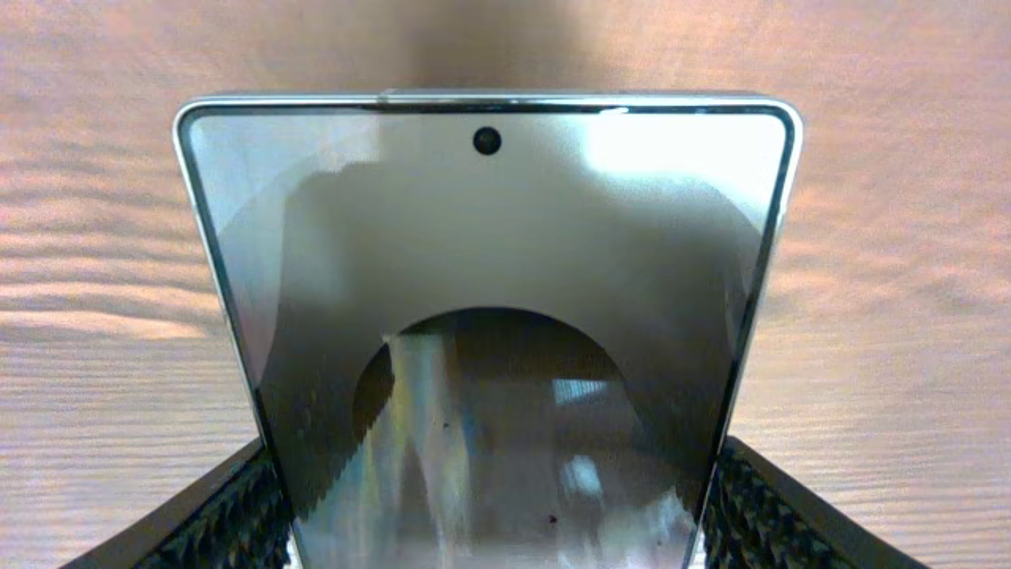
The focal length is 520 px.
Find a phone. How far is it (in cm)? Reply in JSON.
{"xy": [490, 252], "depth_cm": 6.9}
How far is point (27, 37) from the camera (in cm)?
19.5
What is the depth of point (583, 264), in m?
0.069
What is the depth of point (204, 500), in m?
0.068
